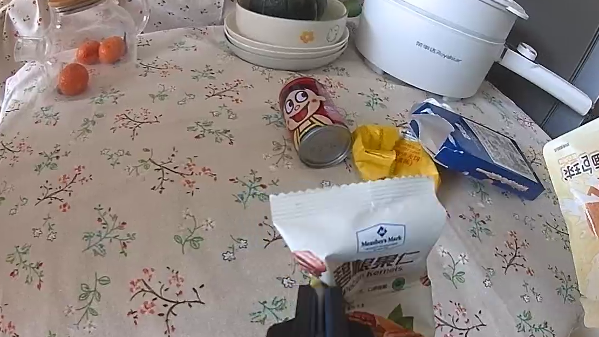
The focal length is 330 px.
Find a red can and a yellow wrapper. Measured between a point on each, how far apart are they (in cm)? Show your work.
Red can: at (317, 127), depth ~ 27.2 cm
Yellow wrapper: at (382, 152), depth ~ 28.2 cm
Offset in the image plane ~ 6.0 cm
Depth offset = 28.2 - 27.2 = 1.0 cm
Straight-line distance = sqrt(offset in the image plane**2 + depth offset**2) = sqrt(6.0**2 + 1.0**2) = 6.1 cm
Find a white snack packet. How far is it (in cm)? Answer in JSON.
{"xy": [367, 237], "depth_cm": 12.3}
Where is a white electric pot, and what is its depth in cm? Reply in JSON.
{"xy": [434, 27], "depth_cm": 35.4}
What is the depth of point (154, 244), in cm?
22.6
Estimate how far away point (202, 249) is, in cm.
23.4
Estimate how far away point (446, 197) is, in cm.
31.9
